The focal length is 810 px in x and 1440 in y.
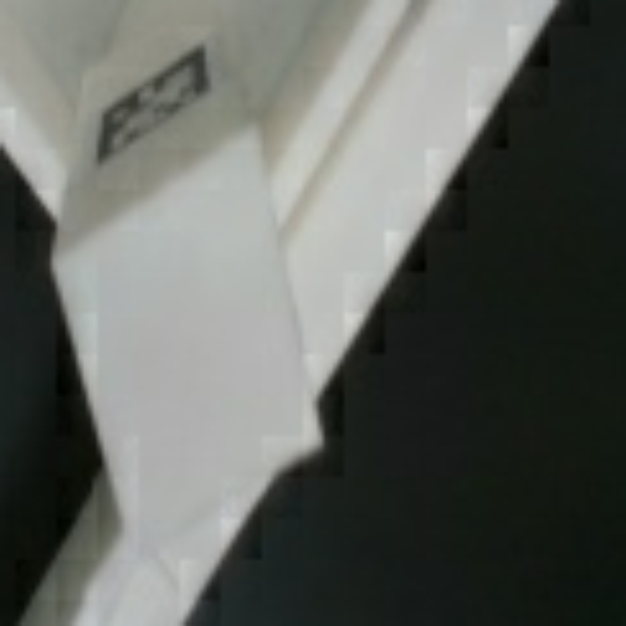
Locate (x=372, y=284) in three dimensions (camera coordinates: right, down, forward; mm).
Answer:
(13, -4, 184)

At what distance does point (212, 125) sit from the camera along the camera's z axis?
11.4cm

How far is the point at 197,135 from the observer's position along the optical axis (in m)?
0.114

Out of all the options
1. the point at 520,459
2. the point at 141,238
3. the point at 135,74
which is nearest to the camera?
the point at 141,238

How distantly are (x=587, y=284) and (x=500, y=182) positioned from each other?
0.032 meters

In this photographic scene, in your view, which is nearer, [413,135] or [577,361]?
[413,135]

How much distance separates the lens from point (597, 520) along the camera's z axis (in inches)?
9.79

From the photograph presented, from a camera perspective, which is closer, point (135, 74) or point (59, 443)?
point (135, 74)

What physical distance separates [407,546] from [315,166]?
3.39 inches

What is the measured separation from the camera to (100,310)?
0.355 ft

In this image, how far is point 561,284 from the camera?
0.228m

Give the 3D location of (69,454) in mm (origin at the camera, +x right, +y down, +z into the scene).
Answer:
(-65, 21, 213)

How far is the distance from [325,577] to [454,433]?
0.140 ft

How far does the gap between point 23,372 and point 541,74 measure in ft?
0.459

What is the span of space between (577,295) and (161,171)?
5.94 inches

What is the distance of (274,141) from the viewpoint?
18.3cm

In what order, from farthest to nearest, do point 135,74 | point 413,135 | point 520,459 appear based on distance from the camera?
point 520,459 > point 413,135 > point 135,74

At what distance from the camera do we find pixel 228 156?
108 mm

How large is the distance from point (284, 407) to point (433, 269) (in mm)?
110

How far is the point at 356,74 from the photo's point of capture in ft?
0.570

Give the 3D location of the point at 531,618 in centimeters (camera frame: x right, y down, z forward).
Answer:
(6.4, 5.0, 25.2)

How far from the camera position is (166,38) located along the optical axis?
0.532ft
